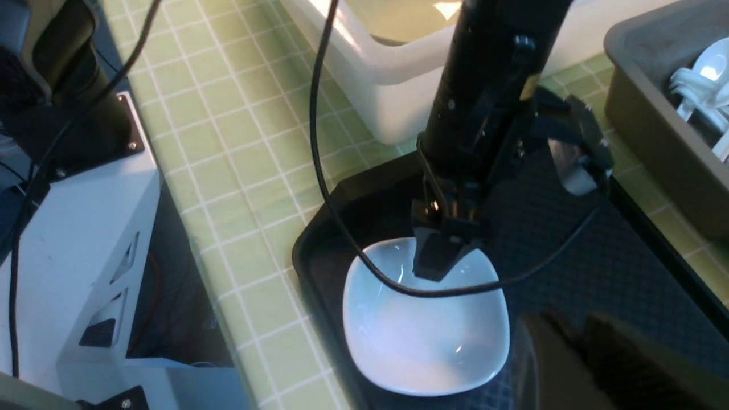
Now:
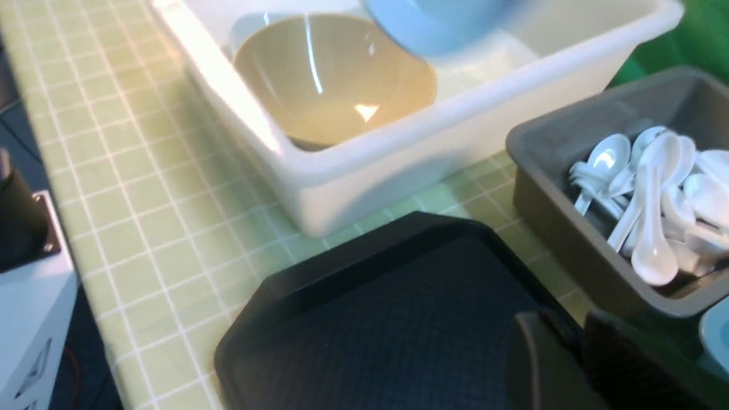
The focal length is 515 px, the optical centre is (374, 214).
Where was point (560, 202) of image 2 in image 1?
[662, 108]
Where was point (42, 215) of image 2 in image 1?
[125, 114]
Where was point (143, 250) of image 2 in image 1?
[222, 151]
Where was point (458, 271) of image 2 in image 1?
[538, 182]
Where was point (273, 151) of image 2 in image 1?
[351, 44]
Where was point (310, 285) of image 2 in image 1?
[384, 189]
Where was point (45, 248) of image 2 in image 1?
[130, 146]
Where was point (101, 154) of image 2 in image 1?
[176, 55]
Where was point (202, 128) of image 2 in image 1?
[275, 30]
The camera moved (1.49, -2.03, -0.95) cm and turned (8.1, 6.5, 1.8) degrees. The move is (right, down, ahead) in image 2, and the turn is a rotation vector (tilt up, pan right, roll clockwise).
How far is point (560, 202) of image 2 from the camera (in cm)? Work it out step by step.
In image 1: (662, 108)
Lens distortion: small
Without the rotation = (662, 108) rotated by (-8.1, -6.5, -1.8) degrees = (583, 178)
Shift in y = 178 − 202 = -24 px
Pixels from centre = 178 − 214 = -36 px
Depth = (focal length × move down − pixels from centre × move ahead) / shift = (515 × (-2.03) − (-36) × (-0.95)) / (-24) = (-1045.45 − 34.2) / (-24) = -1079.65 / (-24) = 45.0 cm
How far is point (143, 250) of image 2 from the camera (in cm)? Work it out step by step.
In image 1: (222, 151)
Lens distortion: small
Without the rotation = (222, 151) rotated by (-8.1, -6.5, -1.8) degrees = (156, 229)
Shift in y = 229 − 250 = -21 px
Pixels from centre = 229 − 214 = 15 px
Depth = (focal length × move down − pixels from centre × move ahead) / shift = (515 × (-2.03) − 15 × (-0.95)) / (-21) = (-1045.45 − (-14.25)) / (-21) = -1031.2 / (-21) = 49.1 cm
